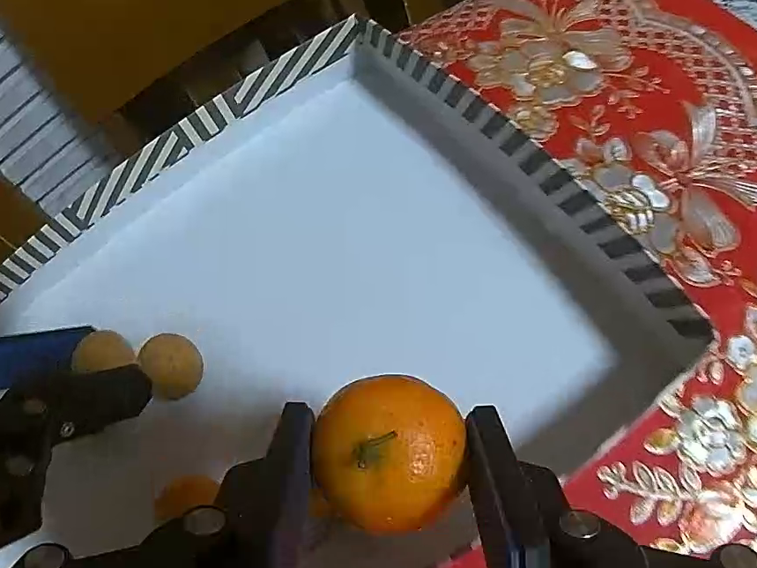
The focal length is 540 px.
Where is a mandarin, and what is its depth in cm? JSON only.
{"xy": [391, 453], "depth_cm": 10.0}
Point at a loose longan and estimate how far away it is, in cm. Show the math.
Pixel: (171, 365)
Edge pixels: (158, 334), (187, 395)
Size in pixels = sqrt((187 - 158)^2 + (395 - 334)^2) = 68 px
Real size: about 2.6 cm
Depth = focal length * real size / size in pixels = 540 * 2.6 / 68 = 20.6 cm
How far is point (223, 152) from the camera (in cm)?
26.8
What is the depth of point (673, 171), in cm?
21.1
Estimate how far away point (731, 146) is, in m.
0.21
